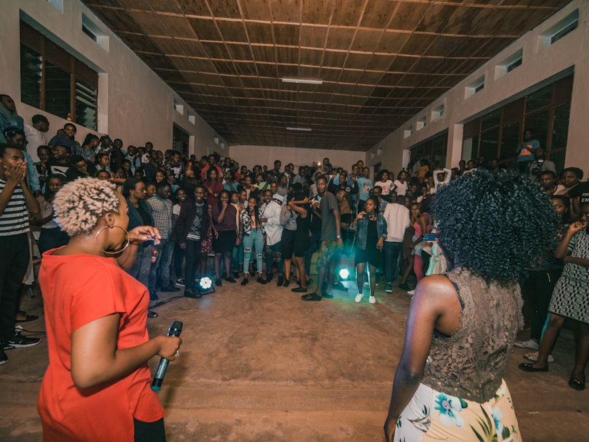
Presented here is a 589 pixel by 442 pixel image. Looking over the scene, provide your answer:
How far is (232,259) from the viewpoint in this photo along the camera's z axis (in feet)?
21.4

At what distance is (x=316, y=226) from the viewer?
18.9ft

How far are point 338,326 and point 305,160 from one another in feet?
60.6

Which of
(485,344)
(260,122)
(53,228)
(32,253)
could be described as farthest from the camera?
(260,122)

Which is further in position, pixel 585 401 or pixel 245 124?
pixel 245 124

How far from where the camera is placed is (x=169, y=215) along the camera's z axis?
5.16 meters

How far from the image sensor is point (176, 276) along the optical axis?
20.0ft

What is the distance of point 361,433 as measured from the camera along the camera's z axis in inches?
98.9

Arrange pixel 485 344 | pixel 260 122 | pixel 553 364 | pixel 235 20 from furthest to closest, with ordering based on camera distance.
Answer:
1. pixel 260 122
2. pixel 235 20
3. pixel 553 364
4. pixel 485 344

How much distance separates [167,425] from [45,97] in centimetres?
688

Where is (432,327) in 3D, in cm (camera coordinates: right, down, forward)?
(54, 42, 112)

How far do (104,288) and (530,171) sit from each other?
782 centimetres

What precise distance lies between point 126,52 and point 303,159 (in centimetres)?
1429

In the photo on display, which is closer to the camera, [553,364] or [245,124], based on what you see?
[553,364]

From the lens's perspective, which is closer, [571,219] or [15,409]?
[15,409]

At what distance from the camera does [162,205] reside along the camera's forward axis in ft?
16.7

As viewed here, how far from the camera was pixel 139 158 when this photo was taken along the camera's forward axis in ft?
26.9

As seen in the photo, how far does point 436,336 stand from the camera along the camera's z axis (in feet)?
3.91

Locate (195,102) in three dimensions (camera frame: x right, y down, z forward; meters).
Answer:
(-4.32, -5.20, 12.60)

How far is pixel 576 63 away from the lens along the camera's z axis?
5.69 m

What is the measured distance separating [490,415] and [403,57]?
893cm

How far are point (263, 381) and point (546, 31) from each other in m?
9.10

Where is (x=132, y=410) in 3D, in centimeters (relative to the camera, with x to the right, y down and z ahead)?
(-66, 78, 118)
